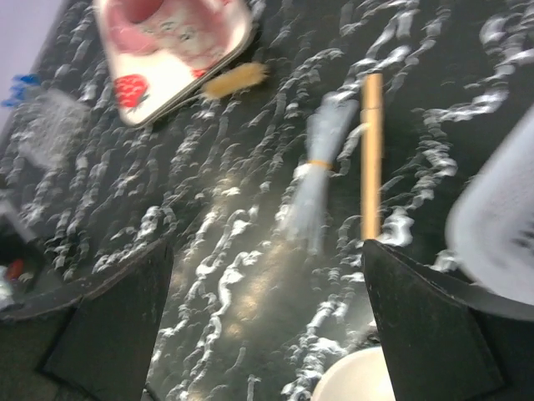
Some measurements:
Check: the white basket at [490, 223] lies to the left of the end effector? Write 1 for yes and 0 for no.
0
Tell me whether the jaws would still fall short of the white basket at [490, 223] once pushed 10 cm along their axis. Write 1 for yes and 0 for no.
0
